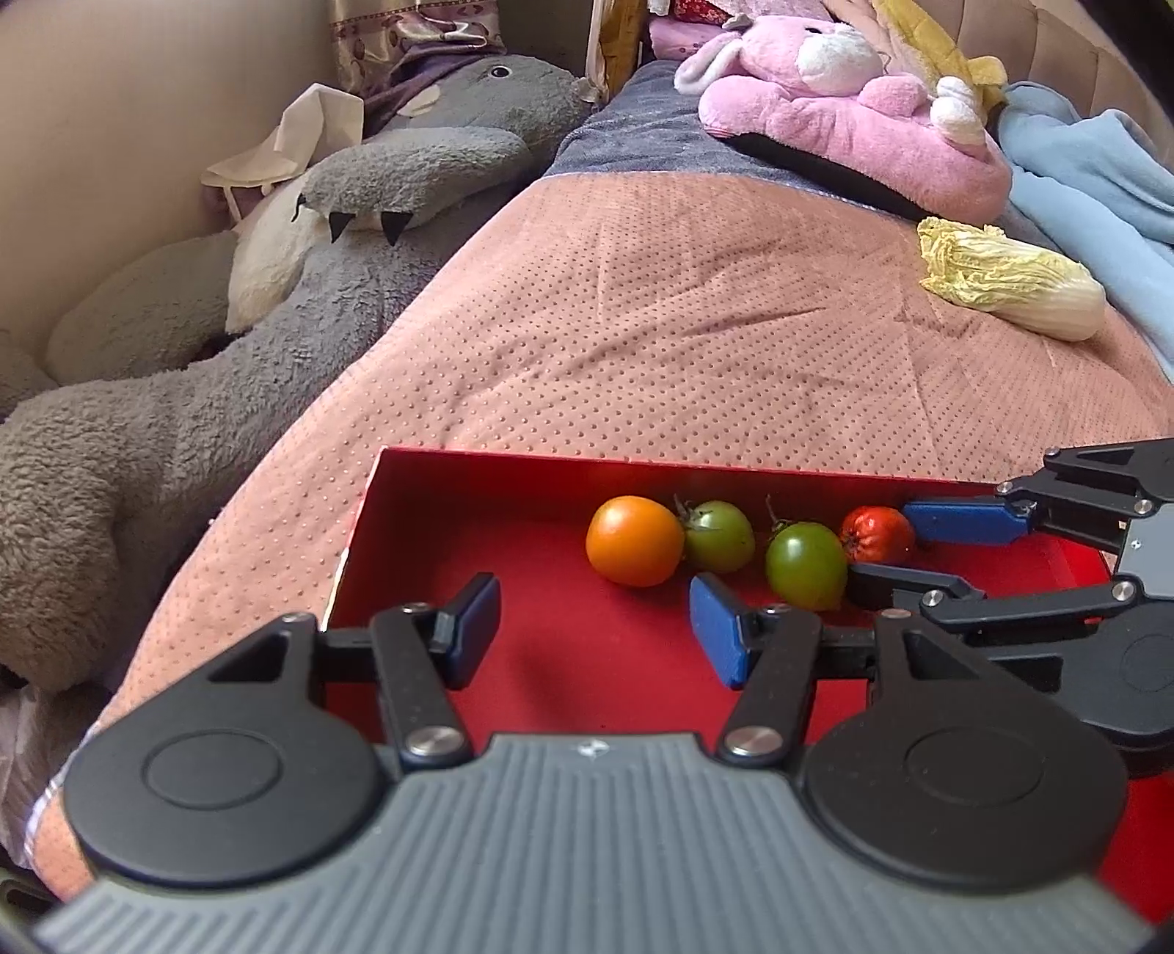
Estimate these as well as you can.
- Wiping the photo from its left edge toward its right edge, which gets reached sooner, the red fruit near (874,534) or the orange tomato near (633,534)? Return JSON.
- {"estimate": "the orange tomato"}
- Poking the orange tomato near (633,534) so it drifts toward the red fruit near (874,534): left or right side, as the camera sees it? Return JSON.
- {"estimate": "left"}
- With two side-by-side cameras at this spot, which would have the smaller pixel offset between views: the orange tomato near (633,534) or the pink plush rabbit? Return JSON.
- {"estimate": "the pink plush rabbit"}
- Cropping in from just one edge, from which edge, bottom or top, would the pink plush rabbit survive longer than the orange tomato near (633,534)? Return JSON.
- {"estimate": "bottom"}
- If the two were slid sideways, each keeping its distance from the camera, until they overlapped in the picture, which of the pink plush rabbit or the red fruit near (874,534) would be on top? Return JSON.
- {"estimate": "the red fruit"}
